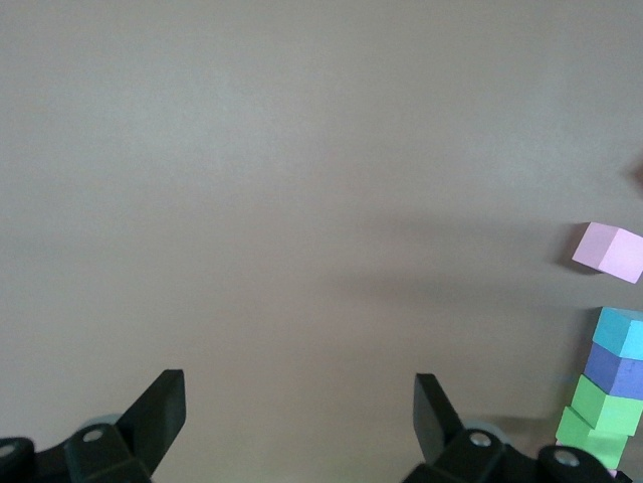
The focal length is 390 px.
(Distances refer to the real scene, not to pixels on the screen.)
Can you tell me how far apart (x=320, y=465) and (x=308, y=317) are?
27.0 centimetres

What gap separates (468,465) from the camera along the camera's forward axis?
3.72 inches

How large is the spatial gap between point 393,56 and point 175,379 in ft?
1.736

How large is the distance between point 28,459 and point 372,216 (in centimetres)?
51.7

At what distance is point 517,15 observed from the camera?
0.532 m

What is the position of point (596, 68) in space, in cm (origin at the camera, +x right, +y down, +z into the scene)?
(38.3, -24.9, 54.5)

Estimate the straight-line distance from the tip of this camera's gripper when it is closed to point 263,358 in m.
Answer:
0.487

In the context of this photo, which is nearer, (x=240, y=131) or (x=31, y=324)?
(x=240, y=131)

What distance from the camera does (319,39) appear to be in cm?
53.9

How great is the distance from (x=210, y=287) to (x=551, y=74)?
23.16 inches

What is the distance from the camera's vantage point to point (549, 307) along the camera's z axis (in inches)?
24.03

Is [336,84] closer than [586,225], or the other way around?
[336,84]

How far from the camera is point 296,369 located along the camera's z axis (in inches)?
24.88

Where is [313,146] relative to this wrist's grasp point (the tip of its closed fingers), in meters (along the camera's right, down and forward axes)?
(-0.005, -0.206, 0.402)

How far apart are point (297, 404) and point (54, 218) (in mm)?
478

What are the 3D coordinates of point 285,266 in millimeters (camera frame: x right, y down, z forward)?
(-60, 31, 600)

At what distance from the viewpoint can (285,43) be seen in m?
0.541

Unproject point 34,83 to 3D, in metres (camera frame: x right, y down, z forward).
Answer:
(-0.413, -0.232, 0.551)

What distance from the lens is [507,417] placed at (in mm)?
646

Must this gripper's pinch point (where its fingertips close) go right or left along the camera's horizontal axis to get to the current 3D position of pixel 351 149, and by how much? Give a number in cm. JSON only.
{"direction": "right", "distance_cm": 4.9}

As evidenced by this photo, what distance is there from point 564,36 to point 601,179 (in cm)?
21.0

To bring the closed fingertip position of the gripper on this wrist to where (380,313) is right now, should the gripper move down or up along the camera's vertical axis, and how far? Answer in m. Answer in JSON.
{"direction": "down", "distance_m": 0.044}

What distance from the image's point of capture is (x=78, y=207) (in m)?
0.584

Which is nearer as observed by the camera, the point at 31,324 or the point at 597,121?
the point at 597,121

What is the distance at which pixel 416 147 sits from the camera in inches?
22.27
